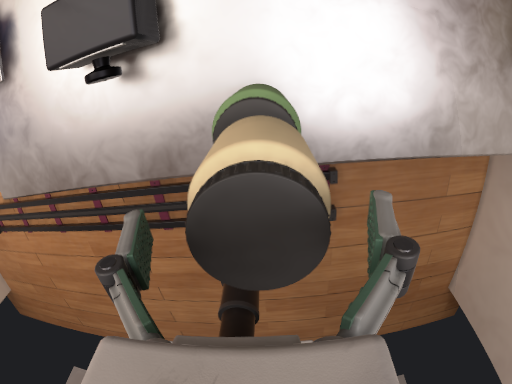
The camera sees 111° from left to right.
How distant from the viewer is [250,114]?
0.244m

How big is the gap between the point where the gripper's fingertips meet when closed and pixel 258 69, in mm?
290

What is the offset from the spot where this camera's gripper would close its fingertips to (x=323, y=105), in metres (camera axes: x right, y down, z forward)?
(0.106, -0.150, 0.231)

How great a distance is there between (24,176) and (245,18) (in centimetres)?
59.4

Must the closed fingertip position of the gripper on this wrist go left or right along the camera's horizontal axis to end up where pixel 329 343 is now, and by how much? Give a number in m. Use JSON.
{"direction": "right", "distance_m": 0.018}

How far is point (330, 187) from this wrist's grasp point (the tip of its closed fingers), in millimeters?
1252

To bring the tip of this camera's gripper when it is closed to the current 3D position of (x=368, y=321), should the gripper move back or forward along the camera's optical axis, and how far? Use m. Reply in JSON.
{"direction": "back", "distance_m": 0.082}

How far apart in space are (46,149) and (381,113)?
0.651 metres

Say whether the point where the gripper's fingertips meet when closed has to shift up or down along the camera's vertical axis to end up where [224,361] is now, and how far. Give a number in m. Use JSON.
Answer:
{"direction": "down", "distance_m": 0.023}

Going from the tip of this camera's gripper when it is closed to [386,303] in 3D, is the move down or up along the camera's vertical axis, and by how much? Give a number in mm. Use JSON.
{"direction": "down", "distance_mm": 25}

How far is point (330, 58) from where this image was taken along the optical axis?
13.98 inches

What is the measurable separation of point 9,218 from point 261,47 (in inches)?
95.21

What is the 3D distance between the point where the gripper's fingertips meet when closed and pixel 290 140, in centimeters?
5.8

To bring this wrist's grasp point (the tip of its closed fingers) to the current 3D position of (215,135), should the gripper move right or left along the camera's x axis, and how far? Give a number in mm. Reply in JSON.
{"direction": "left", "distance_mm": 39}

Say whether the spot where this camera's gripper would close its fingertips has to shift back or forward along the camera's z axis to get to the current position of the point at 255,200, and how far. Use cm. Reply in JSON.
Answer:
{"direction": "back", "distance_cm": 2.0}

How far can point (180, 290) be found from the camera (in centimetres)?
173.2

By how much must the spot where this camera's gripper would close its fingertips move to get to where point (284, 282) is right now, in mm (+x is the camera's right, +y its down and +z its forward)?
(19, 43, 6)

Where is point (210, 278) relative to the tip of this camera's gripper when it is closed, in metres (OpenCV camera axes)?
(-0.299, 0.555, 1.504)

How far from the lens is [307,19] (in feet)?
1.082

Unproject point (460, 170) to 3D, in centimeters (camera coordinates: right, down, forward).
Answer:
(124.1, -13.0, 126.5)
